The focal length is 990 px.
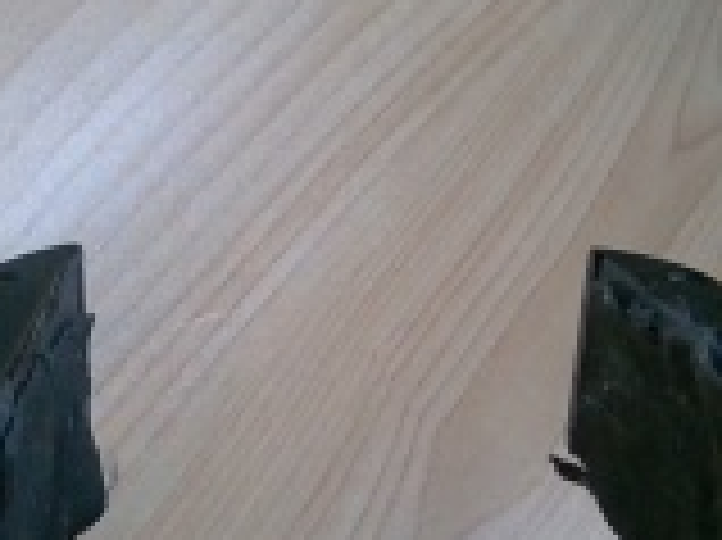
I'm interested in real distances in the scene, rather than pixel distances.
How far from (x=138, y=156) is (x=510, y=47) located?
10.0cm

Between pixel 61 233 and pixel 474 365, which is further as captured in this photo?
pixel 474 365

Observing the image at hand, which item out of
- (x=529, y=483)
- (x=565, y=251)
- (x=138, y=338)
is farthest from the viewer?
(x=565, y=251)

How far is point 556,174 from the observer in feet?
0.757

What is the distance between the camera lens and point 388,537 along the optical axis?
17.7 centimetres

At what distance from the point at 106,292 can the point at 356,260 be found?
51mm

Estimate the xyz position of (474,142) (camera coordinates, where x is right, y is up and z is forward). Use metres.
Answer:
(0.024, 0.028, 0.224)

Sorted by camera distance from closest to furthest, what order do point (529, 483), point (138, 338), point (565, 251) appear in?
1. point (138, 338)
2. point (529, 483)
3. point (565, 251)

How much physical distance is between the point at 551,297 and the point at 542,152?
0.036 m

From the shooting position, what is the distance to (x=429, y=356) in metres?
0.196

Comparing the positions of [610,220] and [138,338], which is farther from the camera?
[610,220]

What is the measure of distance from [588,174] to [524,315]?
0.043 meters

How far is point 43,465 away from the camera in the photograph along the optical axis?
8.3cm

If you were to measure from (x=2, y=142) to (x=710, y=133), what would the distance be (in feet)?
0.572

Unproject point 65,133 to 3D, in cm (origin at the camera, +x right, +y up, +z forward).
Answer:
(-5.5, 2.5, 18.0)

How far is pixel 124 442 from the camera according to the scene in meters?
0.162

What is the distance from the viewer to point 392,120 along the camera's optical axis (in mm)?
216

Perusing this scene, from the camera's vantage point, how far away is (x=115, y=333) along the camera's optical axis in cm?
16.9

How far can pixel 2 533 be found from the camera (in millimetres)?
71

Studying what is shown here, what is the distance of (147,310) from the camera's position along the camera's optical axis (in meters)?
0.173

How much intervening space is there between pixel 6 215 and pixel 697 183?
0.540 feet

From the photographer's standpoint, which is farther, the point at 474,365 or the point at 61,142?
the point at 474,365

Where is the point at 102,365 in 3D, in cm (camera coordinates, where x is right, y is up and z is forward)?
(-4.5, -1.6, 16.5)
